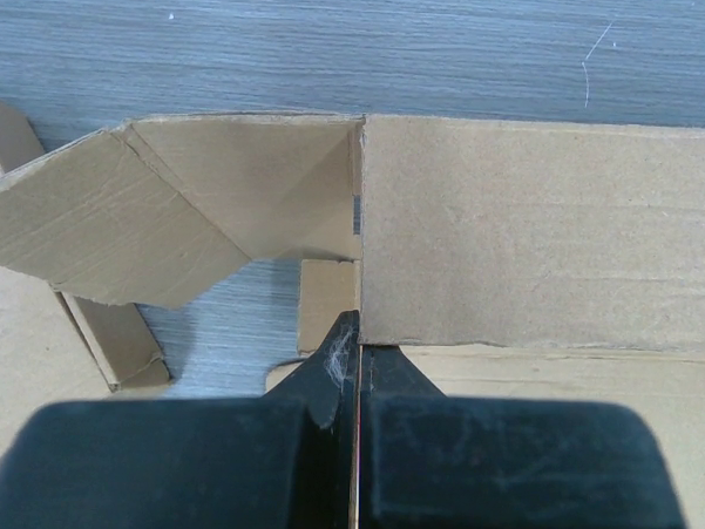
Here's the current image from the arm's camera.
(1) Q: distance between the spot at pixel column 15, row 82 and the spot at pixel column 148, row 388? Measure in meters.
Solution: Roughly 0.214 meters in a straight line.
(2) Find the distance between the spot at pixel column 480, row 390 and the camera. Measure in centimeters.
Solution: About 29.2 centimeters.
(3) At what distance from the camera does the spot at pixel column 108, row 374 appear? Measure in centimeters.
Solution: The spot at pixel column 108, row 374 sits about 23.7 centimeters away.
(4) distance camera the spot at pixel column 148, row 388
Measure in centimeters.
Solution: Close to 26.6 centimeters.
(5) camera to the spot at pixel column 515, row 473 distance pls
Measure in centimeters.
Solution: Somewhere near 3.1 centimeters.
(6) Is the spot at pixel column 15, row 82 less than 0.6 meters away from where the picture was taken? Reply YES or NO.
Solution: YES.
